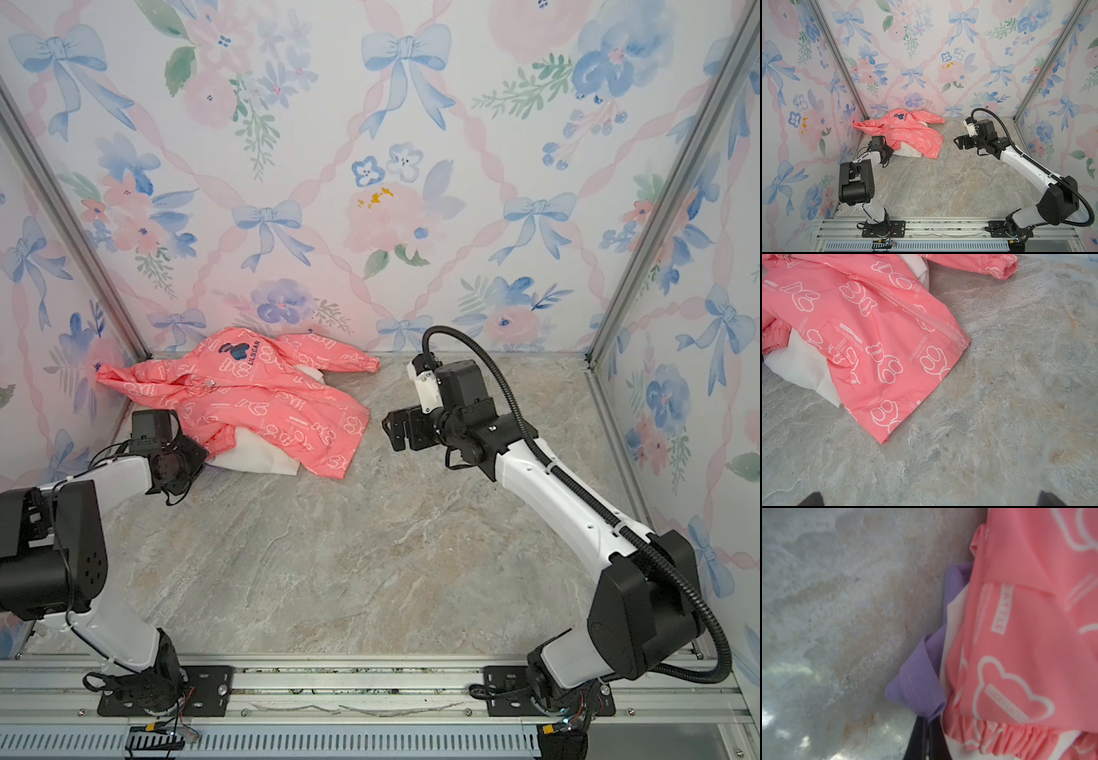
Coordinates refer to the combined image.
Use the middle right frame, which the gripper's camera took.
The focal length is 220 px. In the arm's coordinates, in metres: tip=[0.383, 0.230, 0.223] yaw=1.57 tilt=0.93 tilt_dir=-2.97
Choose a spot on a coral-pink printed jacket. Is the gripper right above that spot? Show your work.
Coral-pink printed jacket: at (851, 301)
Spot straight below the gripper: (965, 495)
Gap right in the picture ≈ -0.151 m
Gap up in the picture ≈ 0.252 m
Picture right, in the arm's axes = (cos(yaw), sin(yaw)) = (cos(1.57), sin(1.57)) = (0.001, 1.000)
Picture up, in the arm's axes = (-sin(yaw), cos(yaw)) = (-1.000, 0.001)
Move = gap right × picture right + gap up × picture up = -0.151 × (0.001, 1.000) + 0.252 × (-1.000, 0.001) = (-0.252, -0.151) m
Goal = tip + move = (0.383, 0.230) + (-0.252, -0.151) = (0.131, 0.079) m
Distance to move = √((-0.252)² + (-0.151)²) = 0.294 m
Lined up (within 0.02 m)? 0.294 ≥ 0.02, so no
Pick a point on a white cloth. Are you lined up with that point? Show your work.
White cloth: at (802, 367)
Spot straight below the gripper: (965, 495)
Gap right in the picture ≈ -0.251 m
Gap up in the picture ≈ 0.177 m
Picture right, in the arm's axes = (cos(yaw), sin(yaw)) = (cos(1.57), sin(1.57)) = (0.001, 1.000)
Picture up, in the arm's axes = (-sin(yaw), cos(yaw)) = (-1.000, 0.001)
Move = gap right × picture right + gap up × picture up = -0.251 × (0.001, 1.000) + 0.177 × (-1.000, 0.001) = (-0.177, -0.251) m
Goal = tip + move = (0.383, 0.230) + (-0.177, -0.251) = (0.206, -0.021) m
Distance to move = √((-0.177)² + (-0.251)²) = 0.307 m
Lined up (within 0.02 m)? 0.307 ≥ 0.02, so no
